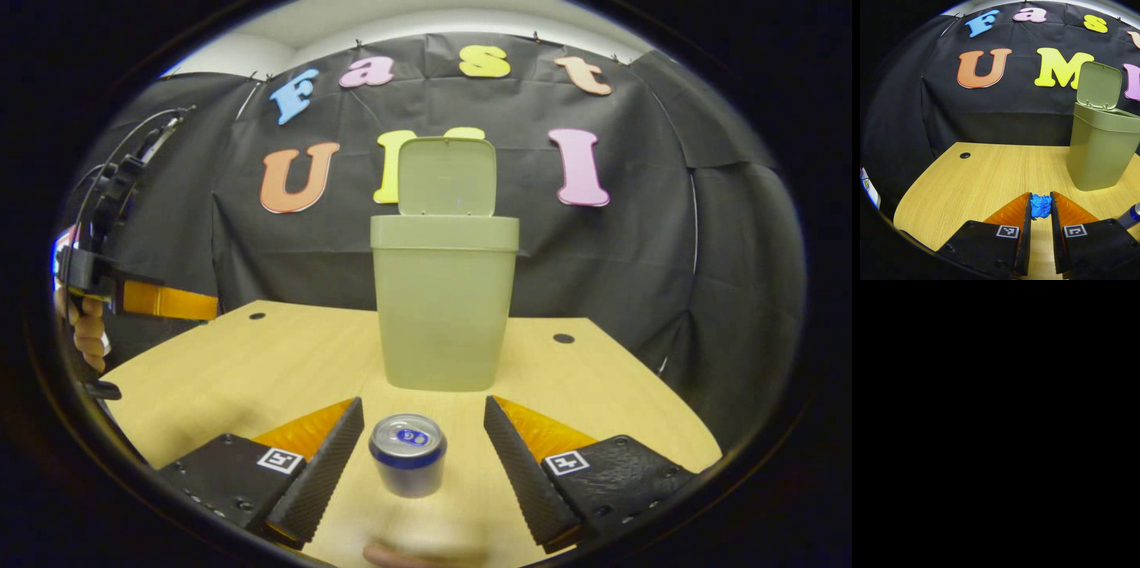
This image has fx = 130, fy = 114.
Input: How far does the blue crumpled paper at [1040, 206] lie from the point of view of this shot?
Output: That's 0.102m.
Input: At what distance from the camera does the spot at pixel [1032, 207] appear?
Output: It's about 0.103m away.
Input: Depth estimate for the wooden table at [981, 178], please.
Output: Maybe 0.309m.
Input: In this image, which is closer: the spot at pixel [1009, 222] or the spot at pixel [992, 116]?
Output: I'd say the spot at pixel [1009, 222].
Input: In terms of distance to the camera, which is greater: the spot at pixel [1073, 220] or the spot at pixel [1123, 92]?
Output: The spot at pixel [1123, 92] is more distant.
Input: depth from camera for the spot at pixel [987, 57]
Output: The depth is 0.469m.
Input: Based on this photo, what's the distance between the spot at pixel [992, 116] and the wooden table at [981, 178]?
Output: Close to 0.339m.
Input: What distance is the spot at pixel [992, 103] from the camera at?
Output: Somewhere near 0.535m.
